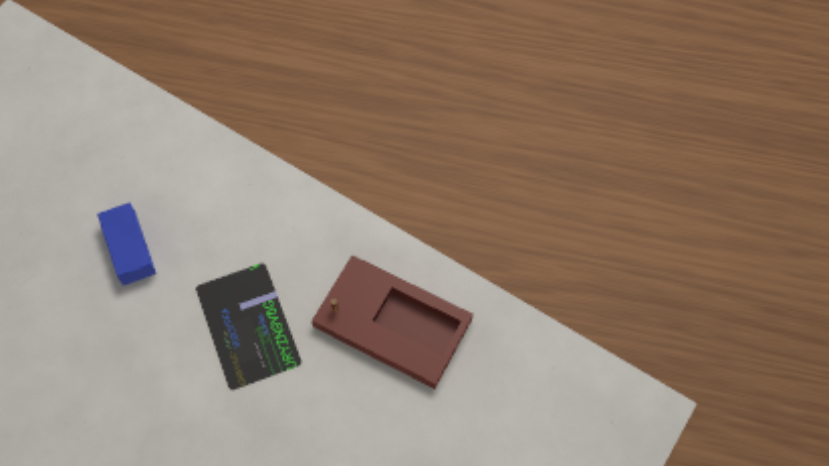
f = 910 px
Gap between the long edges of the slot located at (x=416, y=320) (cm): 3cm
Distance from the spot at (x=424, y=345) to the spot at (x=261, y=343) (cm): 12cm
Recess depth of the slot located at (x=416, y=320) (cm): 1cm
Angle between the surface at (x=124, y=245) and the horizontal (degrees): 0°
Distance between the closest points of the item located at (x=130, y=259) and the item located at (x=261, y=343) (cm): 3cm
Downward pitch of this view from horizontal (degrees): 63°
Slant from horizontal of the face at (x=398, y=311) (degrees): 1°
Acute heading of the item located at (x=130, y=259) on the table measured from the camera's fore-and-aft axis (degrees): 26°
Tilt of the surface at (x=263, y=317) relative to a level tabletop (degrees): 0°
